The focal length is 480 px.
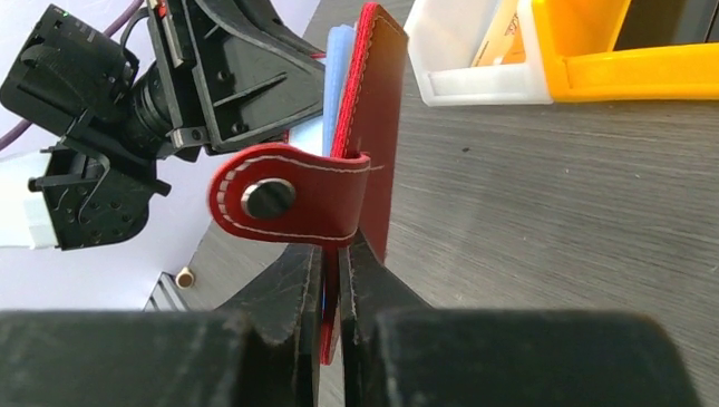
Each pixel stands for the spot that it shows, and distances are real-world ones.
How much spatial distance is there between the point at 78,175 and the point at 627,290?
0.35 metres

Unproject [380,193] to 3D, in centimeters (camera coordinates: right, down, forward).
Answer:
(0.6, -0.3, 15.1)

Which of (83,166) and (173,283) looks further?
(173,283)

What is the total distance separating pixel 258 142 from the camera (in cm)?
24.8

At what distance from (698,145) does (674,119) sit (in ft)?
0.07

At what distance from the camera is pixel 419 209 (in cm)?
41.3

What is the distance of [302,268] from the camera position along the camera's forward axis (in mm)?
102

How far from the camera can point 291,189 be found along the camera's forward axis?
0.10 meters

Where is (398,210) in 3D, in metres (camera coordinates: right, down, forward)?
(0.034, 0.006, 0.431)

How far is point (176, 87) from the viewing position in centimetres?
25.4

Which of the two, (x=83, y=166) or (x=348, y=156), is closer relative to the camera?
(x=348, y=156)

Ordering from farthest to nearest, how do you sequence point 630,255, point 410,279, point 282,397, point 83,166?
point 410,279, point 83,166, point 630,255, point 282,397

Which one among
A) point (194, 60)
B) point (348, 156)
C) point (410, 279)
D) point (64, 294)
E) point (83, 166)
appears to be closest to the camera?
point (348, 156)

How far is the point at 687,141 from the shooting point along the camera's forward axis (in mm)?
276

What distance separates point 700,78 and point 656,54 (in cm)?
2.5

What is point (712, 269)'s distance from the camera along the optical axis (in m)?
0.25

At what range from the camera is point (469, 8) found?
0.42 meters

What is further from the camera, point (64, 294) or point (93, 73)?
point (64, 294)

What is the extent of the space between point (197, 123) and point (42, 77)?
0.356ft

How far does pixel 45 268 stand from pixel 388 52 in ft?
2.42

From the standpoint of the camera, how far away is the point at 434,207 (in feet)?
1.32

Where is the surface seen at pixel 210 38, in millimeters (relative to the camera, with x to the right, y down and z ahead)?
(-79, -87, 247)

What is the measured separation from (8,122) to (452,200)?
597mm
